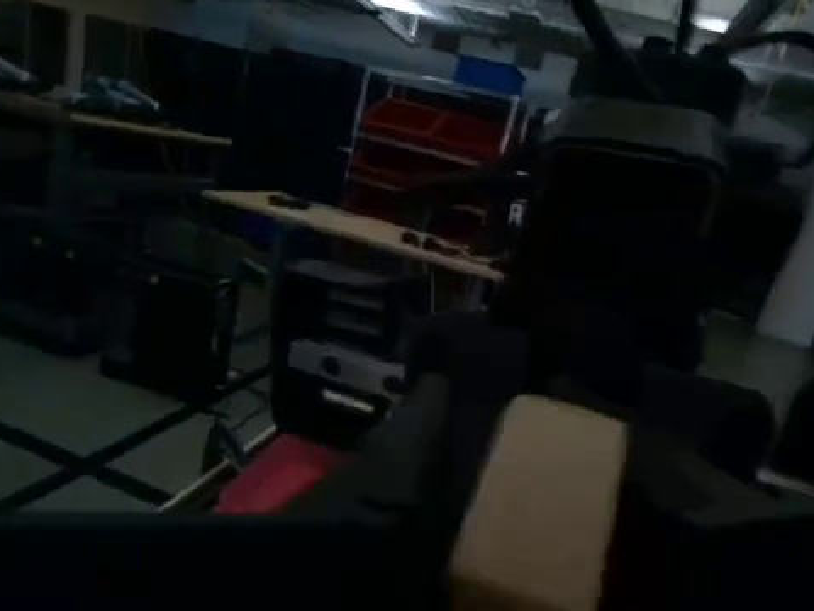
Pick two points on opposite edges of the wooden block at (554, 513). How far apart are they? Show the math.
True size ≈ 1.7 cm
Edge pixels: (474, 499), (613, 525)
Size in the image = √((613 - 474)² + (525 - 499)²) = 141 px
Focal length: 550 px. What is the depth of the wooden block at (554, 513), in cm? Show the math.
Distance from the camera = focal length · true size / size in the image = 550 · 1.7 / 141 = 6.6 cm
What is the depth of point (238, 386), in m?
2.543
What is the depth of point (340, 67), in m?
3.896
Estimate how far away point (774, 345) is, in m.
4.448
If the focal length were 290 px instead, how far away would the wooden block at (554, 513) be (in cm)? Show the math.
Distance from the camera = focal length · true size / size in the image = 290 · 1.7 / 141 = 3.5 cm
